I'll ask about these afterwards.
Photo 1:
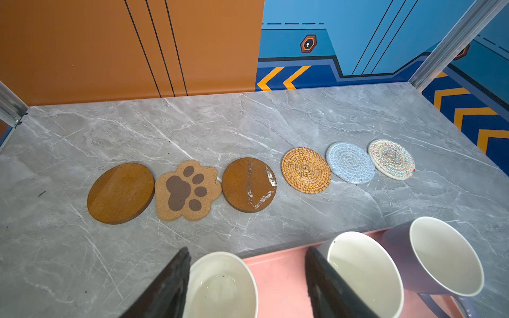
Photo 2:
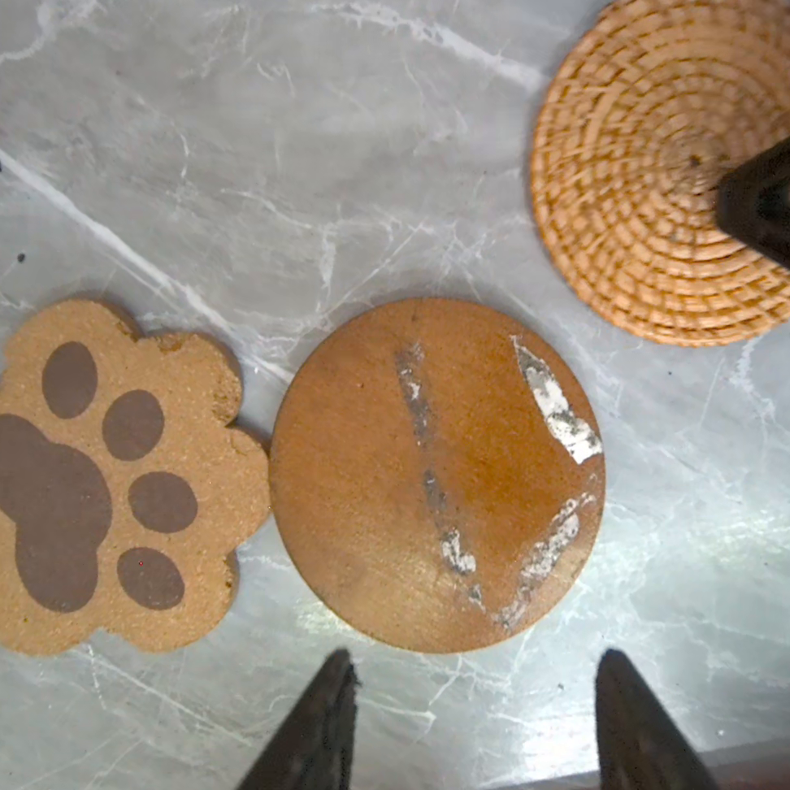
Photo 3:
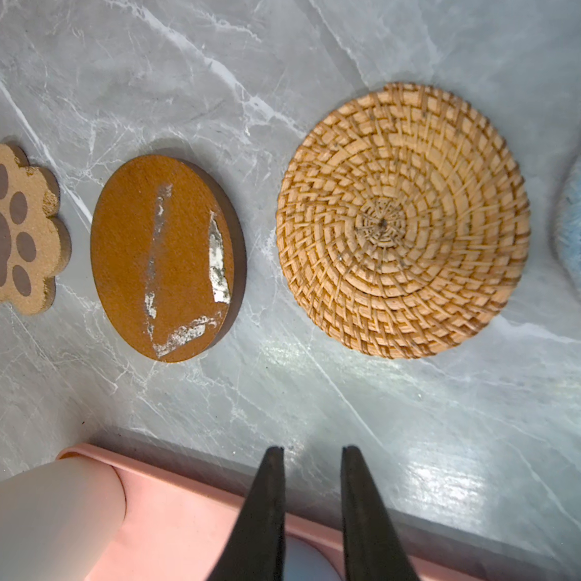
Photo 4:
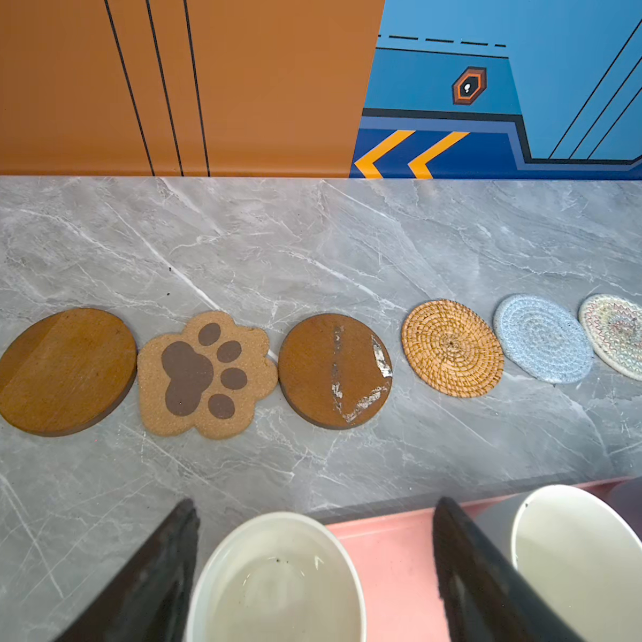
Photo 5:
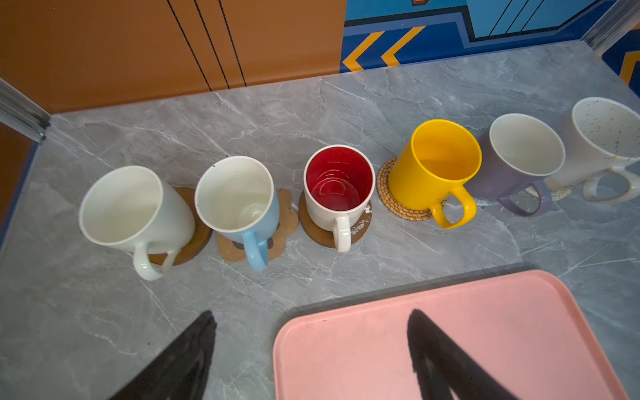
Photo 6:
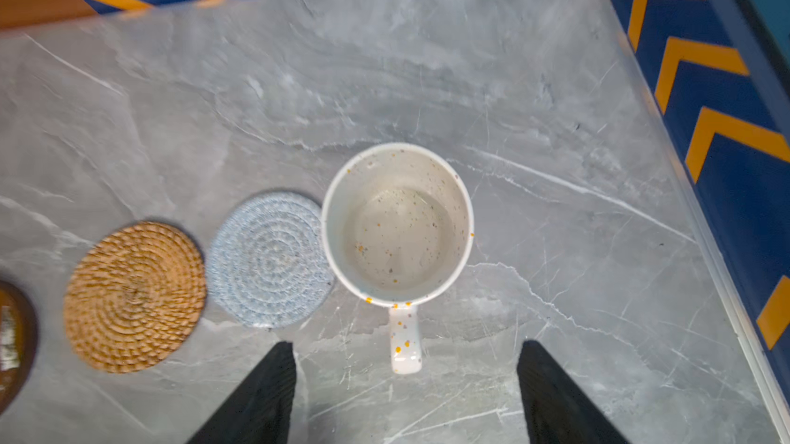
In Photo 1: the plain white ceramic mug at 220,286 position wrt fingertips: 3.9 cm left, 19.3 cm down, 9.5 cm forward
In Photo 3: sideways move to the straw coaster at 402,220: 3.7 cm right
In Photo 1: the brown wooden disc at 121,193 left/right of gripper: left
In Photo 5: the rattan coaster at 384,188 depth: 35.4 cm
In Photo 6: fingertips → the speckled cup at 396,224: 17.5 cm
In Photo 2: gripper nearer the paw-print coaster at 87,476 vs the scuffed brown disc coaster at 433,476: the scuffed brown disc coaster
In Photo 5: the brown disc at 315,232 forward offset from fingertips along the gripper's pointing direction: 20.4 cm
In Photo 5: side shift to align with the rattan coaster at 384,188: 11.8 cm right
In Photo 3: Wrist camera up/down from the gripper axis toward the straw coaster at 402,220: up
